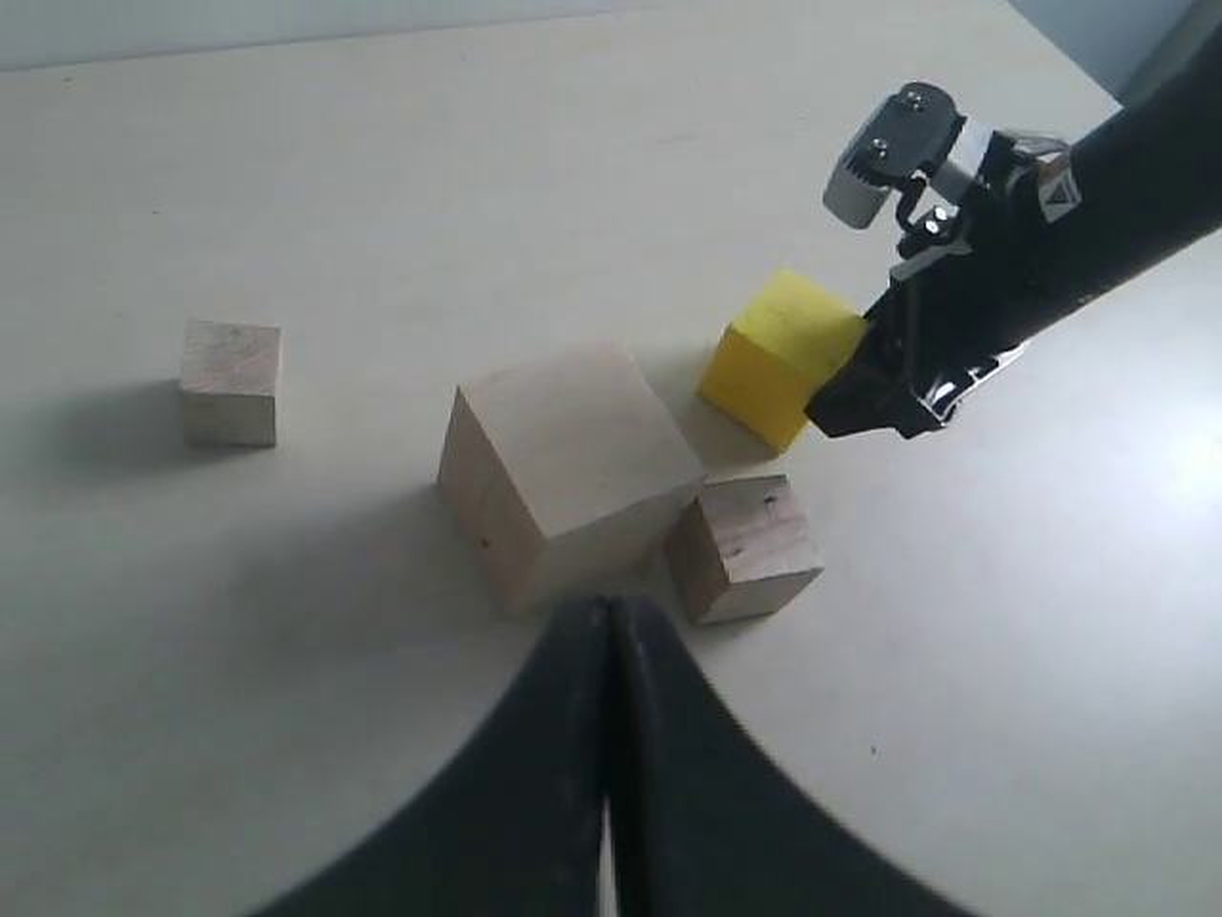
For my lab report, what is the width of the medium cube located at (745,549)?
Close to 6.8 cm.
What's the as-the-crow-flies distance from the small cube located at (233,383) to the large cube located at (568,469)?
It comes to 15.1 cm.
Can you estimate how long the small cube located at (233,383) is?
I'd put the small cube located at (233,383) at 5.5 cm.
